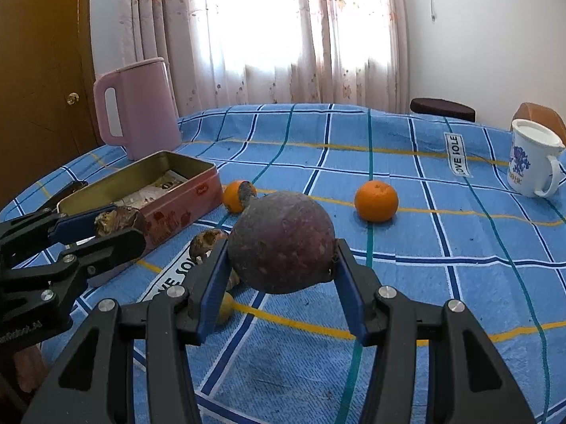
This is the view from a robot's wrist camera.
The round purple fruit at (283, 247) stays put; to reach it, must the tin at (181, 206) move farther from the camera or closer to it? closer
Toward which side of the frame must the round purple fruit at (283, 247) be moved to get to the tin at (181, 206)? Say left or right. left
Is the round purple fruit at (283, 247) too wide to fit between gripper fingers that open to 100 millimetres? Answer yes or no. no
